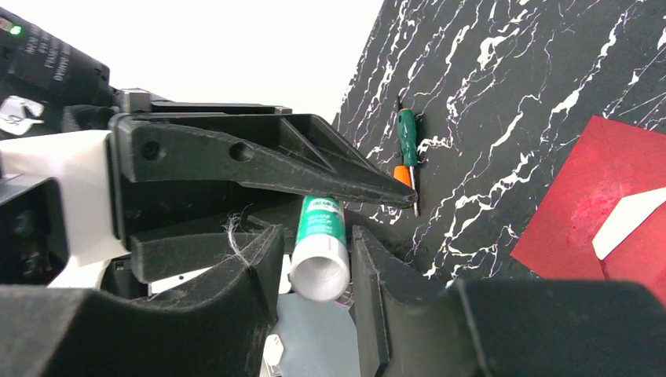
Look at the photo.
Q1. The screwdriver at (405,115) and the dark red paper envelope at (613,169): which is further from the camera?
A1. screwdriver

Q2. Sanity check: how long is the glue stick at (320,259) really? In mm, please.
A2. 44

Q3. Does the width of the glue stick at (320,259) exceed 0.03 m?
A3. No

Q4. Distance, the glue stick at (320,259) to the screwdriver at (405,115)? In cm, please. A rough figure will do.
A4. 42

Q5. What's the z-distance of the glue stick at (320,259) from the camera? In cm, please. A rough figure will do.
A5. 13

